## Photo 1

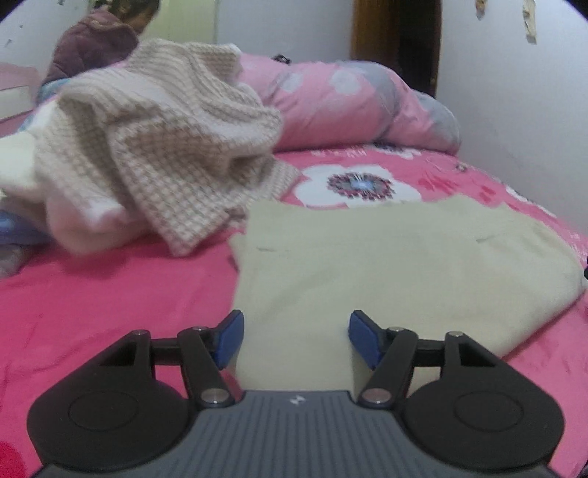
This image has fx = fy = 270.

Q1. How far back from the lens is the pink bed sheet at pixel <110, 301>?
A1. 0.205 meters

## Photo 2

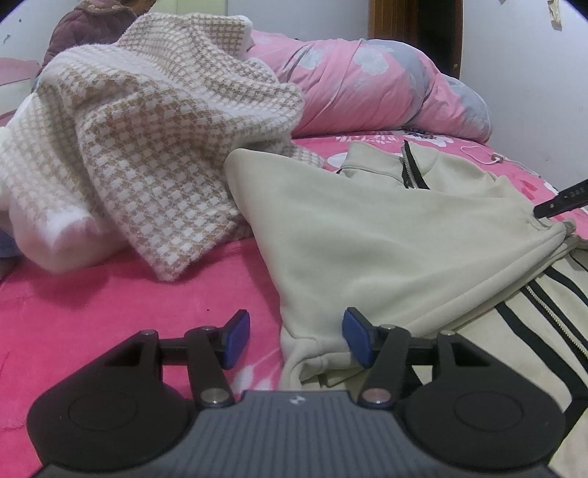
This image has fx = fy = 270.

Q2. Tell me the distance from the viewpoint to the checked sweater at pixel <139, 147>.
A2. 0.180 meters

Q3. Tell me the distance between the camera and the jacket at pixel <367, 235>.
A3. 0.184 meters

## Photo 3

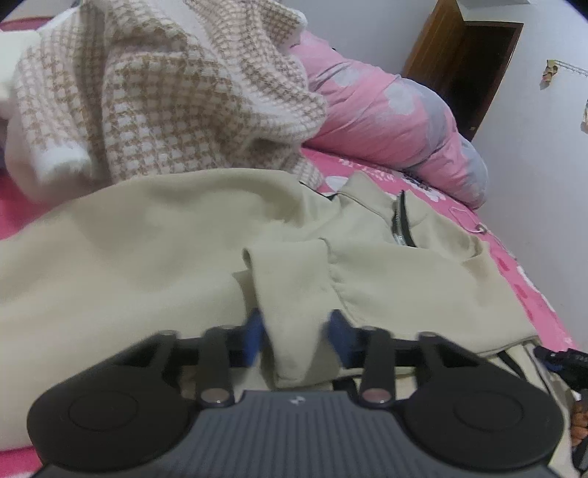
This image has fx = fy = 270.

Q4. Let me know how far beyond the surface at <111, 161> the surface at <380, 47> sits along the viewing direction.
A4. 1.526 meters

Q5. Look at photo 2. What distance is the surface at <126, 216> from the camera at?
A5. 0.172 meters

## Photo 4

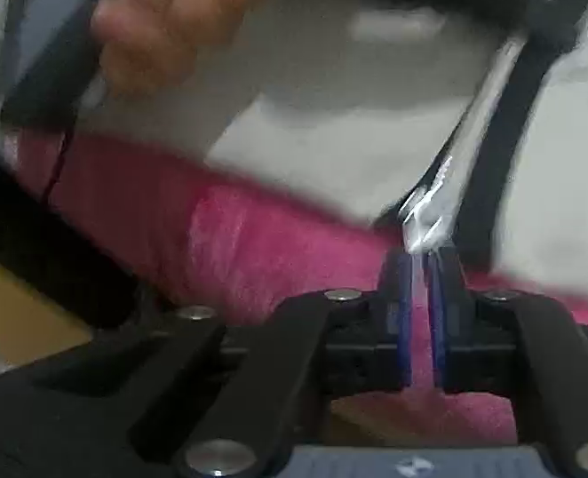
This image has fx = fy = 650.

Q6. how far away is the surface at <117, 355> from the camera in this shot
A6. 0.083 meters

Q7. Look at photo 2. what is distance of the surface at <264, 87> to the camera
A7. 0.330 meters

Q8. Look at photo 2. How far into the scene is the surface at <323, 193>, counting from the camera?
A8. 0.207 meters

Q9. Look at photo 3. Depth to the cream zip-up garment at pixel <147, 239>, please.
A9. 0.168 meters

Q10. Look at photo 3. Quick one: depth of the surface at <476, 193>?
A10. 0.798 meters

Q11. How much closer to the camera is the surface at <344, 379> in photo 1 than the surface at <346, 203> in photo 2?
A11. 0.083 meters

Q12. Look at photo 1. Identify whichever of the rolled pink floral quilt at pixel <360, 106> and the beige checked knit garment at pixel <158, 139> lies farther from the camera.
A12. The rolled pink floral quilt

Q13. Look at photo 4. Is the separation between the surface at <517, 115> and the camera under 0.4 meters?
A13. Yep

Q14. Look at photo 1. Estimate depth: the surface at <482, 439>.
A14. 0.037 meters

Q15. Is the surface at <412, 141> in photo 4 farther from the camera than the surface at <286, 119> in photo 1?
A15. Nope

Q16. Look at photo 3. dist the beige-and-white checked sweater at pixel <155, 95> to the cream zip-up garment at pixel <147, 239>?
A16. 0.105 meters

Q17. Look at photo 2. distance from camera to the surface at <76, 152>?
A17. 0.169 meters

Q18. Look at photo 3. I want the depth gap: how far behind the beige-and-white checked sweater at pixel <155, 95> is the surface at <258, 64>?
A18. 0.148 meters

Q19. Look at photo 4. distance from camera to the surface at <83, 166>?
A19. 0.297 meters

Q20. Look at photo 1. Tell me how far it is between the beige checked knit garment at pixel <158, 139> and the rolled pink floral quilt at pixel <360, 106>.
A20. 0.550 meters

